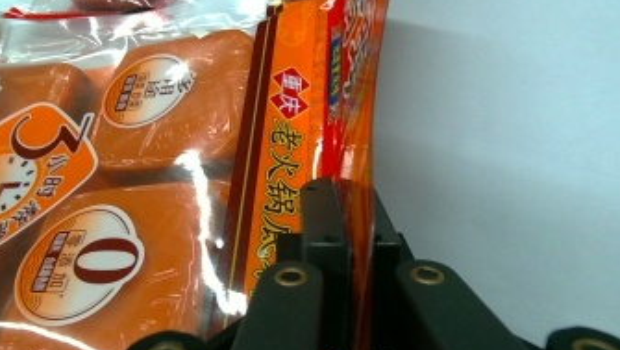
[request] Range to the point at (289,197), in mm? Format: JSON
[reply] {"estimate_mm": 116}
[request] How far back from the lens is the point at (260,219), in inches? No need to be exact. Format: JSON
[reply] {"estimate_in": 4}
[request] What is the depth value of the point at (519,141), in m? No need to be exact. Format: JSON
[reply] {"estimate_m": 0.13}
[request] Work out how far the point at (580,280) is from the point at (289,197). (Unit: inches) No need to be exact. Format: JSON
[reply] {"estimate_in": 3}
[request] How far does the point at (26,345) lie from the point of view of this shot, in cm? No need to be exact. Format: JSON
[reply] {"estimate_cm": 10}
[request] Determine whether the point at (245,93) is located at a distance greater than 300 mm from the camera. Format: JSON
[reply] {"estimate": false}
